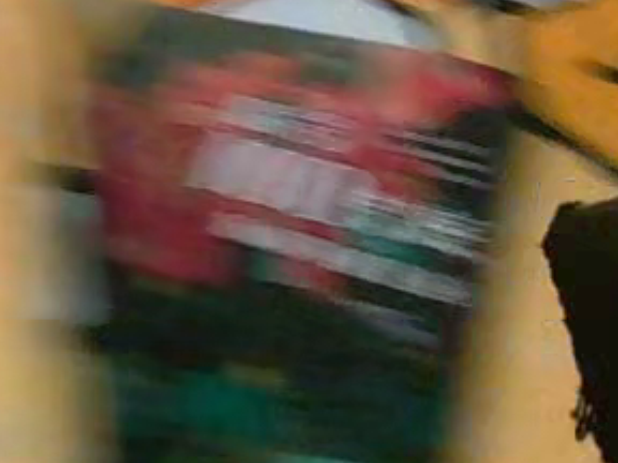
Along the camera's viewing axis, the point at column 344, row 258 is 24.7 centimeters out.
The image puts the point at column 232, row 108 at a depth of 27.8 centimeters.
From where the picture was taken, the point at column 344, row 382 is about 22.5 centimeters away.
The depth of the point at column 423, row 20 is 31.8 centimeters.
From the viewpoint of this photo, the point at column 125, row 348 is 22.7 centimeters away.
